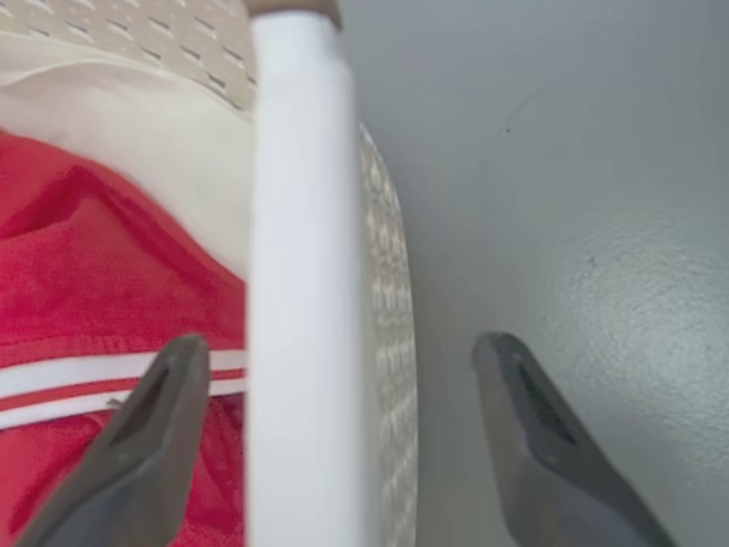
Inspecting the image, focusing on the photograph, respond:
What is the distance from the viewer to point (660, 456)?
18.8 centimetres

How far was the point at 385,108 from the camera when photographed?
0.218 metres

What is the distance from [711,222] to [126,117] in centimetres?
15.6

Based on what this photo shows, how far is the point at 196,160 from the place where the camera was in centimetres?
16.2

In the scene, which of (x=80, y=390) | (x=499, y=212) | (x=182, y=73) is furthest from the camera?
(x=499, y=212)

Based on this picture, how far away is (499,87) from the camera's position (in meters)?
0.209

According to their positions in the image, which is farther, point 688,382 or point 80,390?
point 688,382

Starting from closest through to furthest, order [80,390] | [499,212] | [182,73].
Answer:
[80,390] → [182,73] → [499,212]

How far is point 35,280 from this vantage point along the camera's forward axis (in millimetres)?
143

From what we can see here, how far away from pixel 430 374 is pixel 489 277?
0.034 meters

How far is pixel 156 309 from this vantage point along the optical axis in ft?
0.491

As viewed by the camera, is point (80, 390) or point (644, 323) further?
point (644, 323)

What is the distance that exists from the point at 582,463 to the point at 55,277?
0.378ft

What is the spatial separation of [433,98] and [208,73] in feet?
0.250

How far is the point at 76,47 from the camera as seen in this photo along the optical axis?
165mm

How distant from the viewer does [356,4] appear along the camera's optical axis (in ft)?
0.735

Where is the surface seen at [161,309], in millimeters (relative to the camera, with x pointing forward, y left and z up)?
(150, 46, -8)

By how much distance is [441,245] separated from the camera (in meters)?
0.209

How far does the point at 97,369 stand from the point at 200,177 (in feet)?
0.172

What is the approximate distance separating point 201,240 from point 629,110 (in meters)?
0.126

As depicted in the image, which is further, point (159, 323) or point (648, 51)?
point (648, 51)

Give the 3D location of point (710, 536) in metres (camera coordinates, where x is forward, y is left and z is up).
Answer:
(0.182, -0.092, -0.071)

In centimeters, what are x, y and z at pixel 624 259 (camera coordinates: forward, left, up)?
(19.5, -7.3, 0.4)
